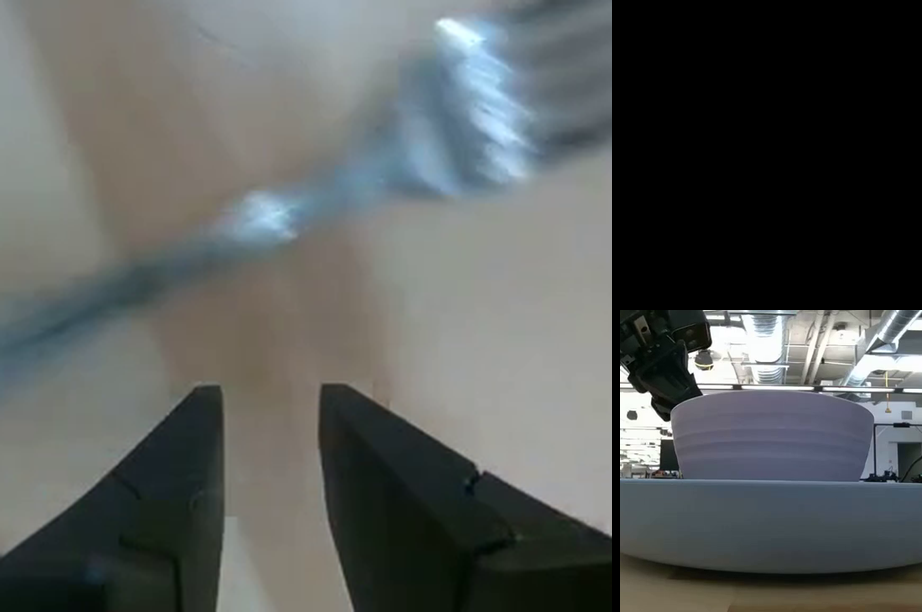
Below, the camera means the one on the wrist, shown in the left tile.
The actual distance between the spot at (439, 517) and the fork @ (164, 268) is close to 0.061 metres.
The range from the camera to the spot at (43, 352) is 0.106 metres.
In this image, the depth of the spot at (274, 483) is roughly 0.125 metres.
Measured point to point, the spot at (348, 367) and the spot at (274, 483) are 0.025 metres apart.
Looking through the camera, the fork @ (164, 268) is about 0.110 metres away.
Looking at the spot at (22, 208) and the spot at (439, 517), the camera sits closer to the spot at (439, 517).
